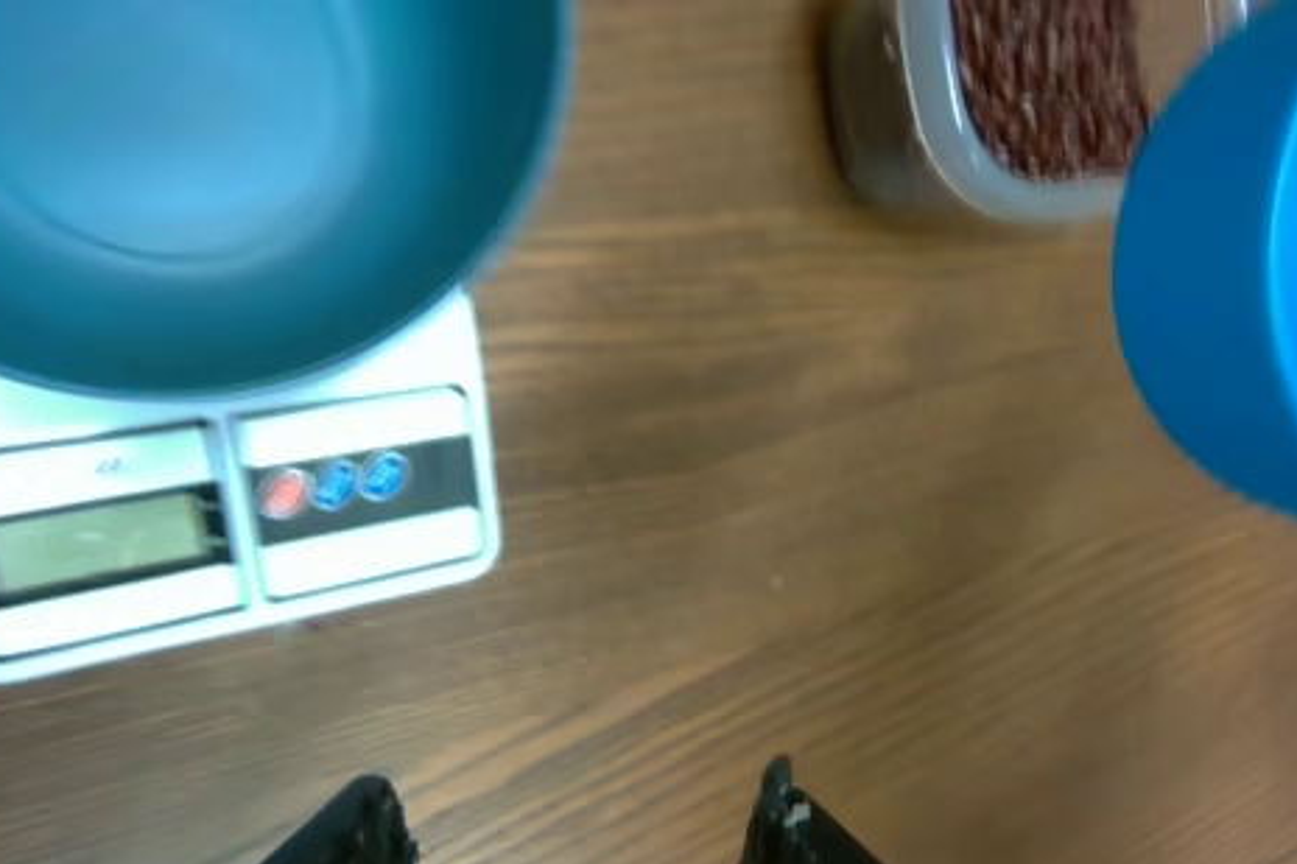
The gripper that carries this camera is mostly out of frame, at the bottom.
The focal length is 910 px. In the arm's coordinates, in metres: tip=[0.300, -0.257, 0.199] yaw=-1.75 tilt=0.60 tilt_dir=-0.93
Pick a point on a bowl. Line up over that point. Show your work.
Bowl: at (113, 169)
Where the gripper would land: (314, 598)
Offset right in the image ≈ -0.051 m
Offset up in the image ≈ 0.111 m
Image right, in the arm's axes = (cos(yaw), sin(yaw)) = (cos(-1.75), sin(-1.75)) = (-0.178, -0.984)
Image up, in the arm's axes = (-sin(yaw), cos(yaw)) = (0.984, -0.178)
Move = offset right × image right + offset up × image up = -0.051 × (-0.178, -0.984) + 0.111 × (0.984, -0.178) = (0.118, 0.030) m
Target = tip + move = (0.300, -0.257) + (0.118, 0.030) = (0.418, -0.227) m
Distance to move = √(0.118² + 0.030²) = 0.122 m
Lined up before moving (within 0.02 m)? 0.122 ≥ 0.02, so no
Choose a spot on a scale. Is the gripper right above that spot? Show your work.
Scale: at (197, 532)
Where the gripper would land: (314, 598)
Offset right in the image ≈ -0.032 m
Offset up in the image ≈ 0.021 m
Image right, in the arm's axes = (cos(yaw), sin(yaw)) = (cos(-1.75), sin(-1.75)) = (-0.178, -0.984)
Image up, in the arm's axes = (-sin(yaw), cos(yaw)) = (0.984, -0.178)
Move = offset right × image right + offset up × image up = -0.032 × (-0.178, -0.984) + 0.021 × (0.984, -0.178) = (0.026, 0.028) m
Target = tip + move = (0.300, -0.257) + (0.026, 0.028) = (0.326, -0.229) m
Distance to move = √(0.026² + 0.028²) = 0.038 m
Lined up (within 0.02 m)? 0.038 ≥ 0.02, so no
